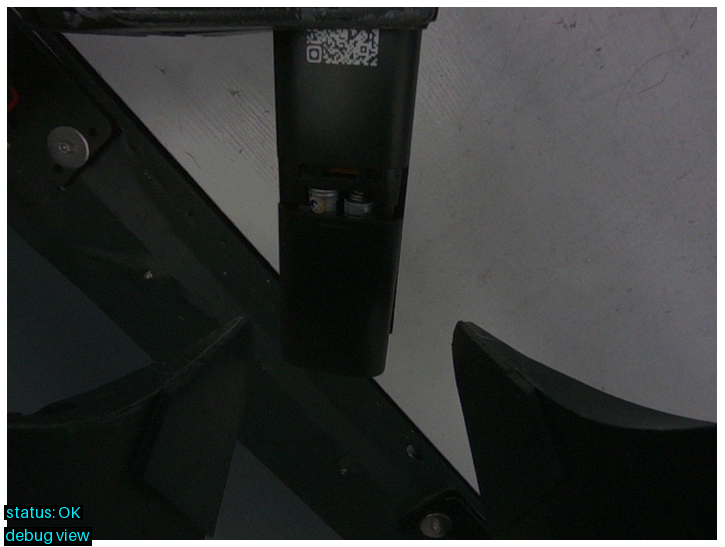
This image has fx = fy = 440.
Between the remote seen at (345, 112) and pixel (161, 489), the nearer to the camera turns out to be pixel (161, 489).
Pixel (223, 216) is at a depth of 33.2 centimetres.
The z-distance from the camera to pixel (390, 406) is 38.0 centimetres.
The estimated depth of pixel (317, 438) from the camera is 39.4 centimetres.
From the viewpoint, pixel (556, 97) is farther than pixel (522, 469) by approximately 20.9 centimetres.
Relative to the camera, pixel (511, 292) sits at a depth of 34.2 centimetres.
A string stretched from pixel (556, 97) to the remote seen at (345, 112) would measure 23.6 centimetres.
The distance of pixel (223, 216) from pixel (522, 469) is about 29.3 centimetres.
